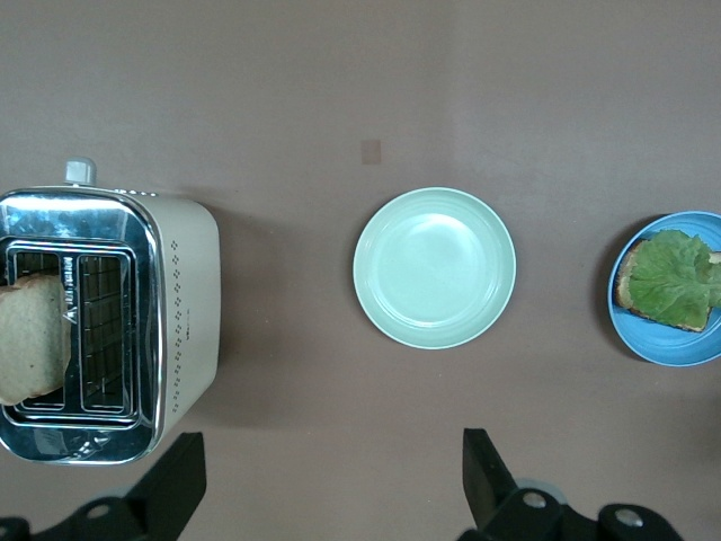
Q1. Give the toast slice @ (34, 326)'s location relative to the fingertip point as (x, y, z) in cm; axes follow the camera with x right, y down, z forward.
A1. (-26.9, -1.9, 20.2)

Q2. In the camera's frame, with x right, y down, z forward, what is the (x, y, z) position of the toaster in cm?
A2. (-19.6, -1.6, 36.9)

